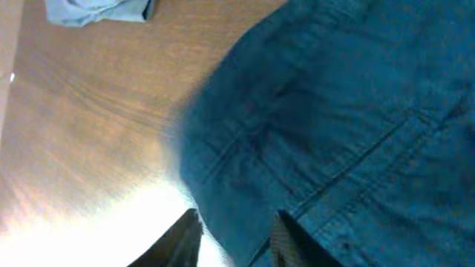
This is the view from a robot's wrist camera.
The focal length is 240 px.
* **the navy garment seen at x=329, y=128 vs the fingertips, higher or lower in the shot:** Higher.
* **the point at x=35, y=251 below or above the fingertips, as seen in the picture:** Below.
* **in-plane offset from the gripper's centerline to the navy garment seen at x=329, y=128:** Right 0.063 m and up 0.006 m.
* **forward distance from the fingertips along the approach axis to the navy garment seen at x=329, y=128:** 0.078 m.
